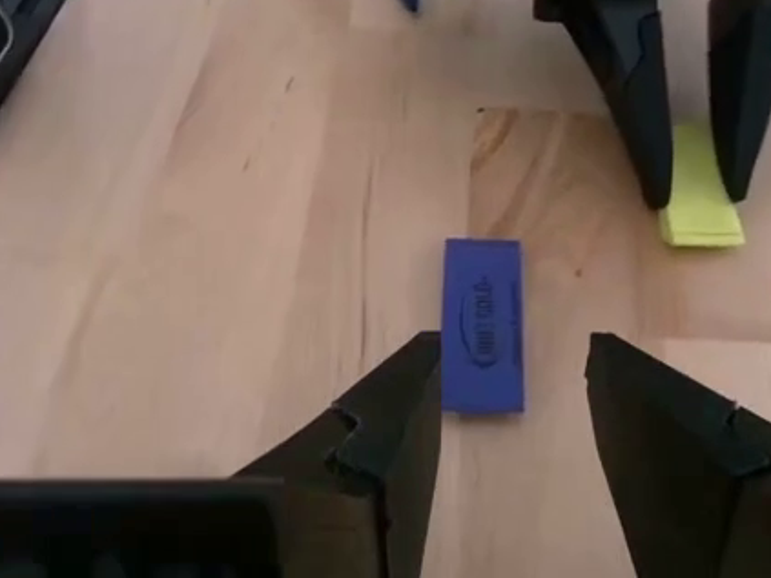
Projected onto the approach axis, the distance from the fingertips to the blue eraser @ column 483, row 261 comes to 5.0 centimetres.
